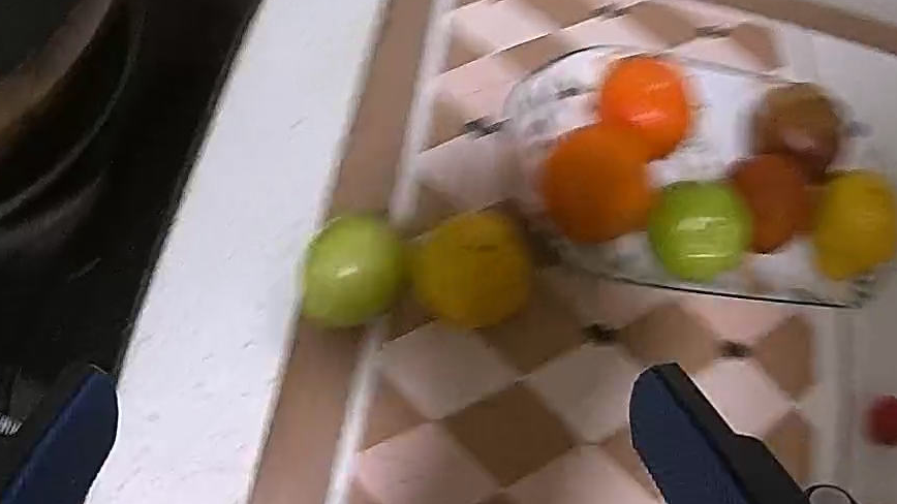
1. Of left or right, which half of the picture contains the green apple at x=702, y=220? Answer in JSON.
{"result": "right"}
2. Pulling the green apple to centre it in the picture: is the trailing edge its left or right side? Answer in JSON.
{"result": "right"}
